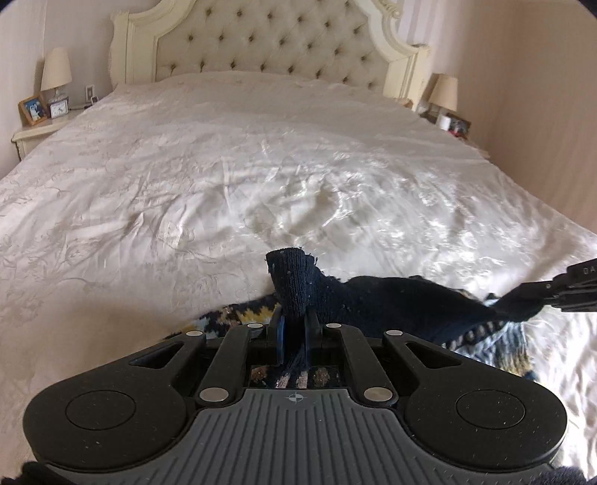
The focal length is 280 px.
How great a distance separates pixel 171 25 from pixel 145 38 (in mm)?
149

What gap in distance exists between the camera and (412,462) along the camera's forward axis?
0.038 meters

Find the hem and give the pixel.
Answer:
(403,303)

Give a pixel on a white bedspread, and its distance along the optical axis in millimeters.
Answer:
(262, 168), 549 millimeters

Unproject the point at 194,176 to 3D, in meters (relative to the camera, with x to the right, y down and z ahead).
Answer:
(-0.185, -0.133, 0.482)

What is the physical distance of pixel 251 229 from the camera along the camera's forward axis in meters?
0.396

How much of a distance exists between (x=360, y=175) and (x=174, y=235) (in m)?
0.433

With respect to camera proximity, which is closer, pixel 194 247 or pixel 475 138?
pixel 194 247

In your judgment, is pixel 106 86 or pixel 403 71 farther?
pixel 403 71

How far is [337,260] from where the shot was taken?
36.8cm

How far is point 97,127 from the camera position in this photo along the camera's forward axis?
0.646 m

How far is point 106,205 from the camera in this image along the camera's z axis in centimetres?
37.1

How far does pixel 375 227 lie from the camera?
44.1cm

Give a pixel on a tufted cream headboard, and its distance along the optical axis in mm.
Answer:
(269, 41), 1153 mm

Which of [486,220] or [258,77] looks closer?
[486,220]

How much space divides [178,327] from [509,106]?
256.5cm

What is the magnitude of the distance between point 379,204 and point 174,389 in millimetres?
500

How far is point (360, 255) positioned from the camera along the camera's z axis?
0.384m

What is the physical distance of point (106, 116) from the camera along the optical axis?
0.732 metres

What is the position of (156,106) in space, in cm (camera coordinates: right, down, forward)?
(-51.0, -52.4, 84.0)
